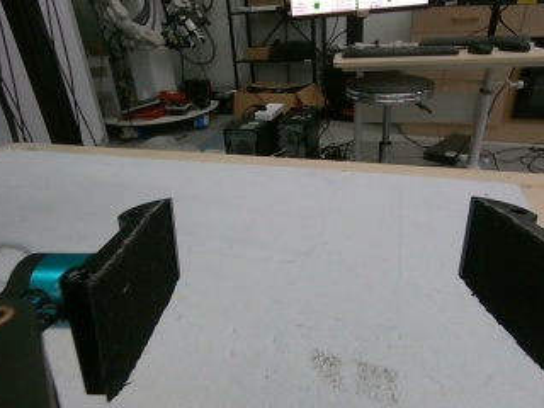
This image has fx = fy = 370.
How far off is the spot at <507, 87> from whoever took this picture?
About 216 cm.
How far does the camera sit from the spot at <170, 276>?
About 9 cm.
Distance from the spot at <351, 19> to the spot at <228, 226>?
About 161 cm.
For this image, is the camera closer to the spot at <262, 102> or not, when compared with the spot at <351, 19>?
No.
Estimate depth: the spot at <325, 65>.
About 279 cm.
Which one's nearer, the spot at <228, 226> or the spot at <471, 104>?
The spot at <228, 226>.
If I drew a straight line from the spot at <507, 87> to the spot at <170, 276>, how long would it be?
About 262 cm.
